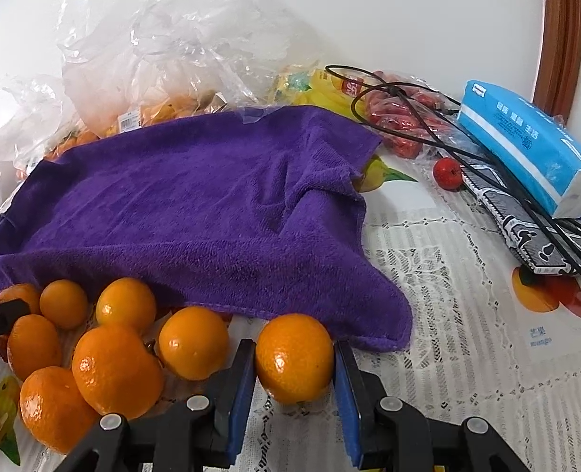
**Question:** Between the spot at (294, 356) and the spot at (539, 242), how far is it? Reply in plain English.
**Answer:** Straight-line distance, the spot at (539, 242) to the spot at (294, 356): 17.6 cm.

**Question:** Looking at this photo, what's the depth of the spot at (203, 218)? Use a full sentence.
**Answer:** Relative to the camera, the spot at (203, 218) sits at a depth of 20.1 cm.

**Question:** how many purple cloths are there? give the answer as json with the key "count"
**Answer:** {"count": 1}

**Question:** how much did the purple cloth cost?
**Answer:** can't tell from the photo

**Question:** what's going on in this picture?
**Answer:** a black gripper is at a round orange fruit on a speckled table, with more fruit to the left and a purple cloth, plastic bags, black cables and a blue and white box behind.

**Question:** I want to know how far the spot at (502, 330) is from the spot at (203, 218). Use a full sentence.
**Answer:** The distance separating the spot at (502, 330) and the spot at (203, 218) is roughly 20.3 cm.

**Question:** When you look at this photo, can you tell me which of the two, the spot at (502, 330) or the spot at pixel (83, 89), is positioned farther away from the camera that took it? Use a full sentence.
**Answer:** Seen from the camera, of the spot at (502, 330) and the spot at pixel (83, 89) the further one is the spot at pixel (83, 89).

